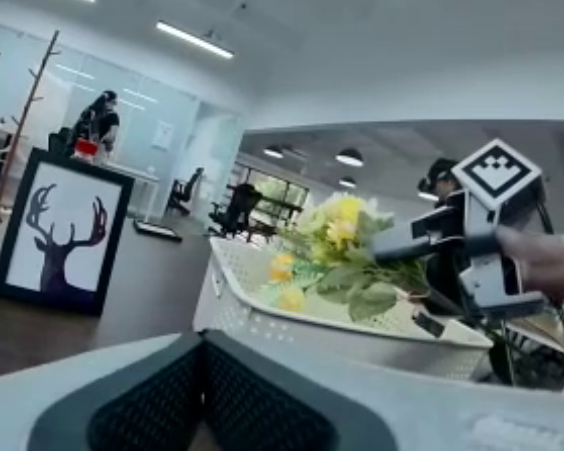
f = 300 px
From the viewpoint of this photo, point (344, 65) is 3724 millimeters away.
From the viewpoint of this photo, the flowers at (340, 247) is 369 millimeters away.
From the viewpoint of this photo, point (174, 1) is 3737 millimeters away.
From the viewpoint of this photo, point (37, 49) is 3178 millimeters away.
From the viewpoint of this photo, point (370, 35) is 3378 millimeters away.
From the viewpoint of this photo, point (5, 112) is 3096 millimeters away.
